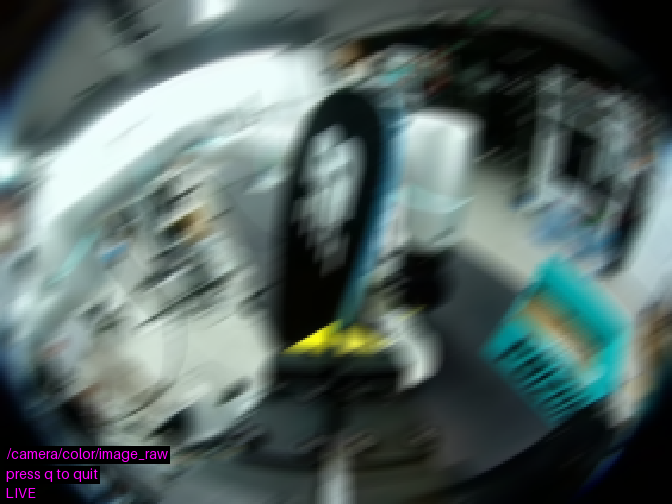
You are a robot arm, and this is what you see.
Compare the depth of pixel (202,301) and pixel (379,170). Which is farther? pixel (202,301)
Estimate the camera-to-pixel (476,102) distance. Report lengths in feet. 12.1
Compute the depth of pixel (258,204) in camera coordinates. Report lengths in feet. 3.9
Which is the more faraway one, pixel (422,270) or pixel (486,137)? pixel (486,137)
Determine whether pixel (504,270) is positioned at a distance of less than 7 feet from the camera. yes
